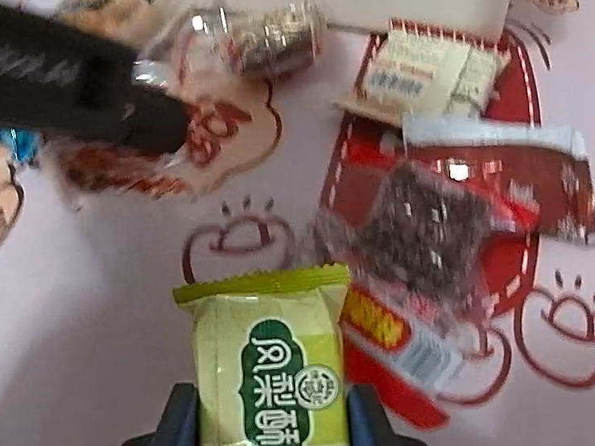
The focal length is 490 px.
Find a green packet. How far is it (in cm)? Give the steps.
Location: (269, 341)
Edges: (200, 403), (343, 393)
Size in the image = √((343 − 200)² + (403 − 393)²) = 143 px
True size ≈ 3.3 cm
Distance from the camera = focal length × true size ÷ size in the image = 490 × 3.3 ÷ 143 = 11.3 cm
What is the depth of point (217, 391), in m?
0.112
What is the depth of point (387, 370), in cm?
15.6
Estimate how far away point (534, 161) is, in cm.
17.1
